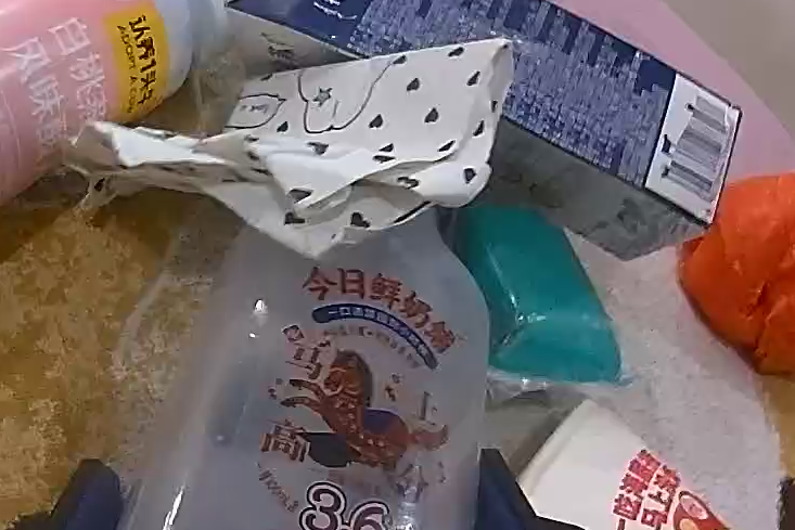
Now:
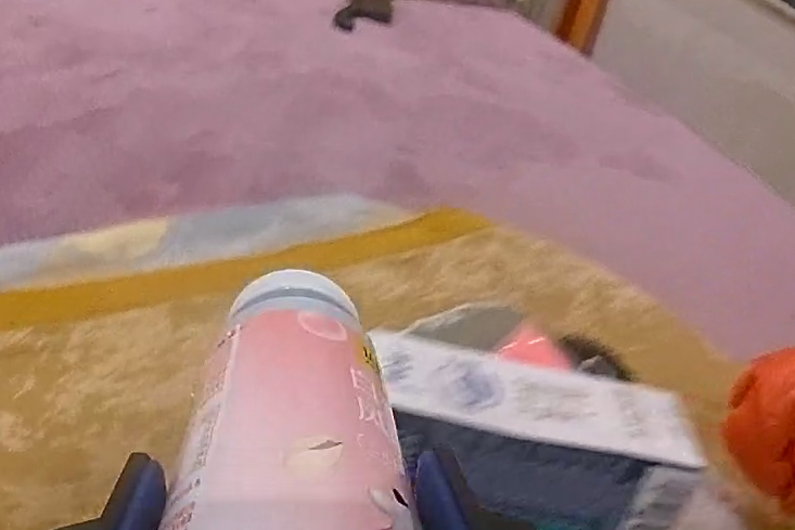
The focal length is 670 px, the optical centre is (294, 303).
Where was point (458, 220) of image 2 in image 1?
out of view
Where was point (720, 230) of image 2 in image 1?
hidden
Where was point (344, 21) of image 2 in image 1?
out of view
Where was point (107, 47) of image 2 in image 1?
out of view
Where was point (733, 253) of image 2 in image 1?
hidden
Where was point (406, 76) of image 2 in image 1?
out of view
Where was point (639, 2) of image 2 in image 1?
out of view
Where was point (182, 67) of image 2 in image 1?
out of view
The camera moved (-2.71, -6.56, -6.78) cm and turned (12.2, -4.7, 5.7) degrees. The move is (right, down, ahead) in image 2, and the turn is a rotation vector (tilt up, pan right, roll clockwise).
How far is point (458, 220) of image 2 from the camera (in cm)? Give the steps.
Same point in image 1: out of view, so can't triangulate
Depth by eye ≈ 39.3 cm
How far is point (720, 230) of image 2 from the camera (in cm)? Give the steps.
Same point in image 1: hidden, so can't triangulate
Depth by eye ≈ 97.0 cm
